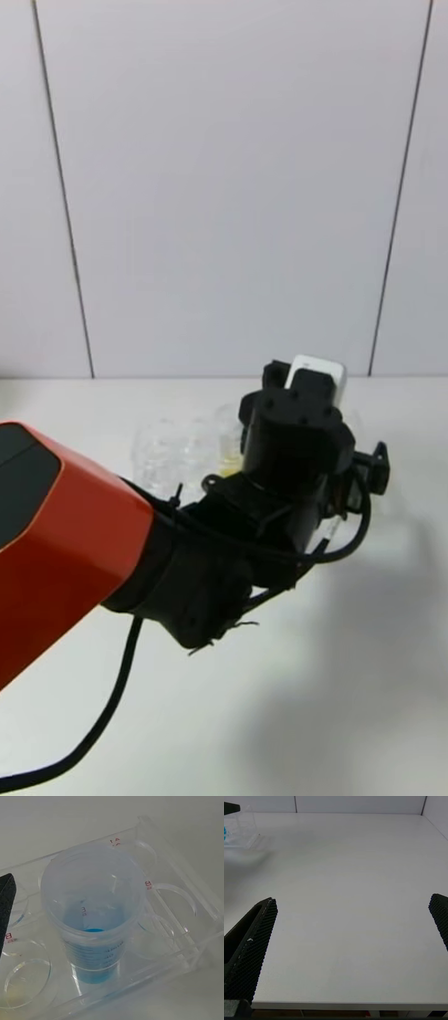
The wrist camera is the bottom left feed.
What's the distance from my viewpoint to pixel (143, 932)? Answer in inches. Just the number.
8.3
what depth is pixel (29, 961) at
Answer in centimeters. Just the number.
19.7
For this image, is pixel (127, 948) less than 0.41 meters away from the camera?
yep
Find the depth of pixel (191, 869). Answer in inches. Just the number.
9.7
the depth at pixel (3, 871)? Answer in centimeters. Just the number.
24.2
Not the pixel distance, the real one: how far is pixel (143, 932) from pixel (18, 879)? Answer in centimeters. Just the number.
11.8
